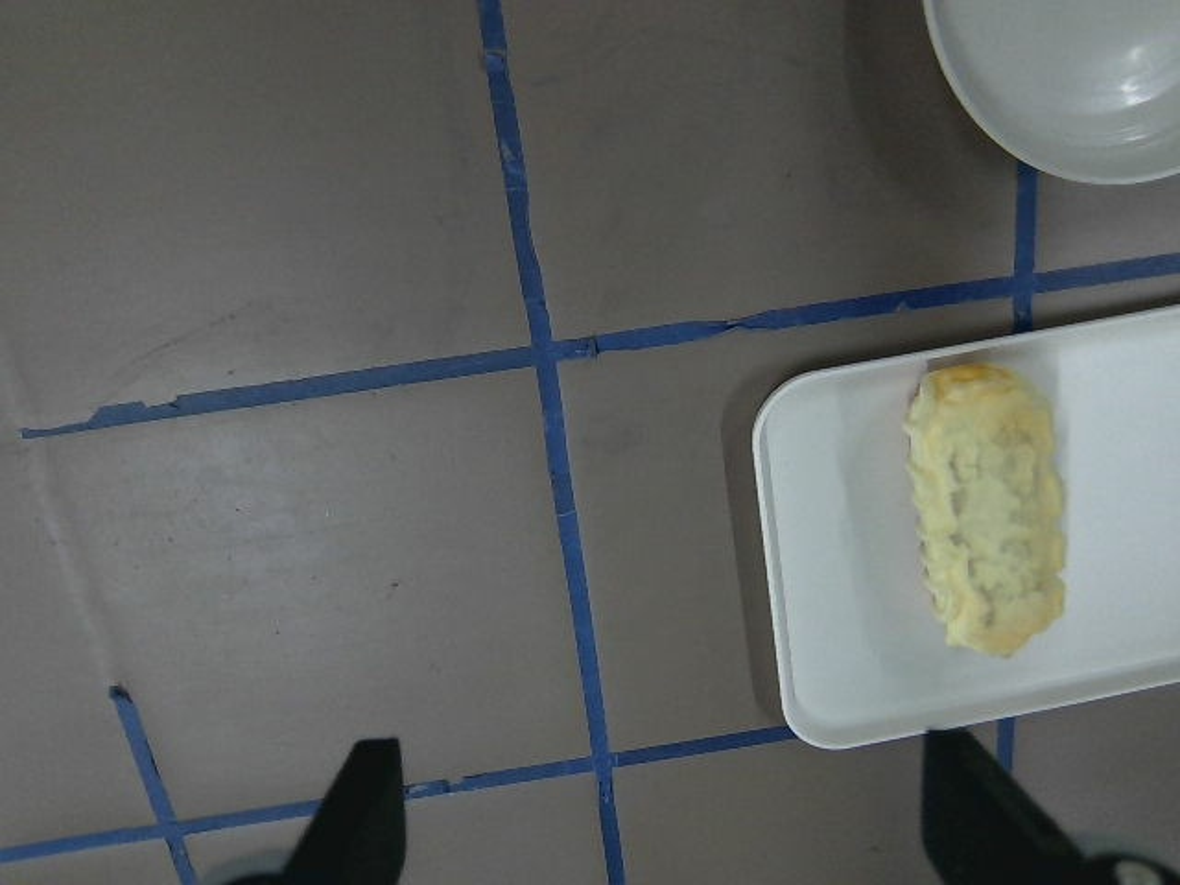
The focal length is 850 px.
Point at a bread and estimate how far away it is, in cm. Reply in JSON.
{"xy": [981, 423], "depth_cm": 39.6}
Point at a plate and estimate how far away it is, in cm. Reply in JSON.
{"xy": [871, 672], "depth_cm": 48.0}
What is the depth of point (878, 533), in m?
0.45
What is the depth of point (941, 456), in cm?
40.3
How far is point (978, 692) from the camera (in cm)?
49.0
